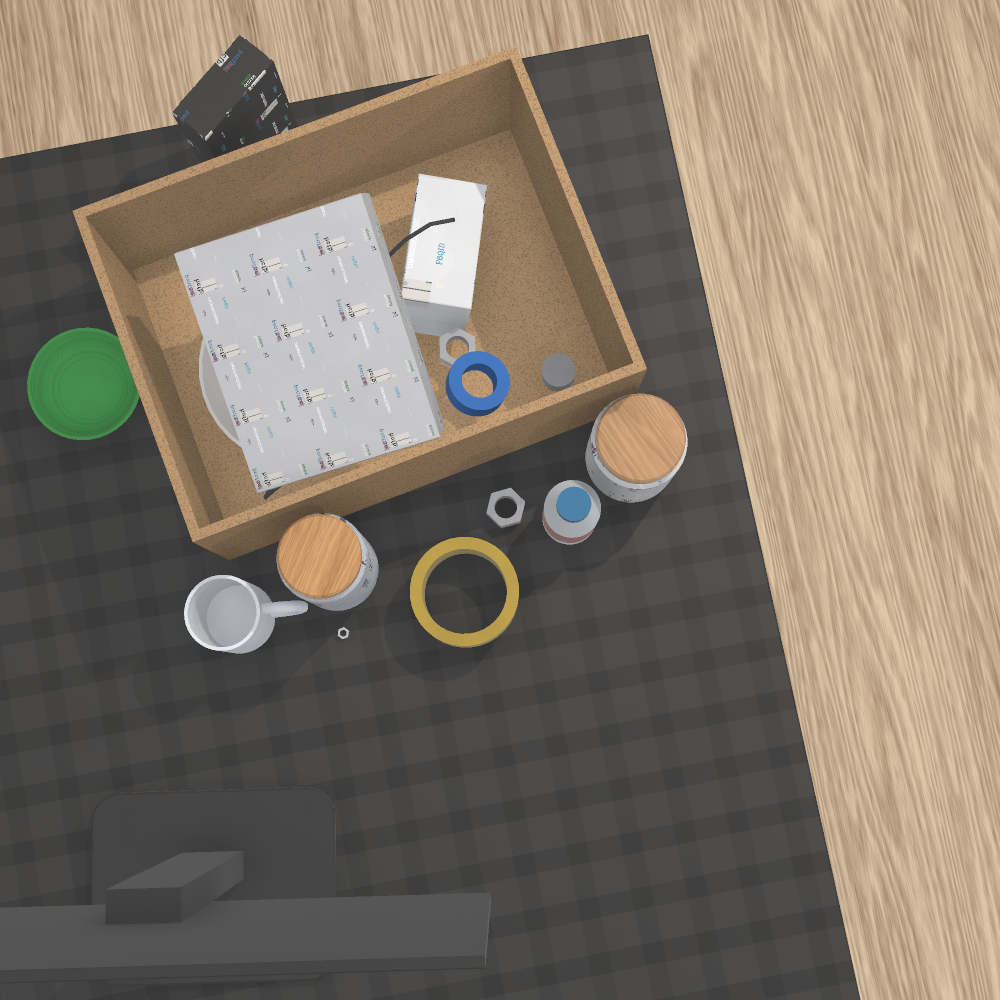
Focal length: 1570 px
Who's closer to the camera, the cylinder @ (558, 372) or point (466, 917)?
Point (466, 917)
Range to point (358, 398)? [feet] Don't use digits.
Four feet
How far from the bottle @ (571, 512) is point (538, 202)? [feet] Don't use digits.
One foot
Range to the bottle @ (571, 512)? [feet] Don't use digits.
Four feet
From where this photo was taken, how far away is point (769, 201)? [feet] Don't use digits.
Eight feet
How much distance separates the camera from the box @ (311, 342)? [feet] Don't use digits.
Four feet
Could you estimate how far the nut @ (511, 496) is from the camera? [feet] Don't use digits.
Five feet
